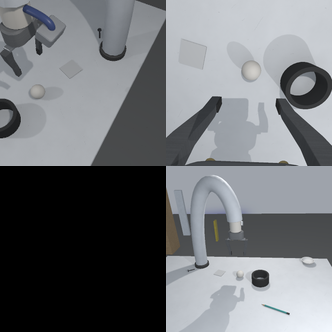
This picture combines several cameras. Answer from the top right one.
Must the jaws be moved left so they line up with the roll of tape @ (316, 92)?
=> No
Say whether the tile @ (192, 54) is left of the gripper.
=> Yes
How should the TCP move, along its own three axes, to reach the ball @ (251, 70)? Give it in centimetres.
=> Right by 0.3 cm, up by 1.2 cm, forward by 10.7 cm
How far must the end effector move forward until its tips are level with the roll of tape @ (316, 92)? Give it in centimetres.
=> 13.2 cm
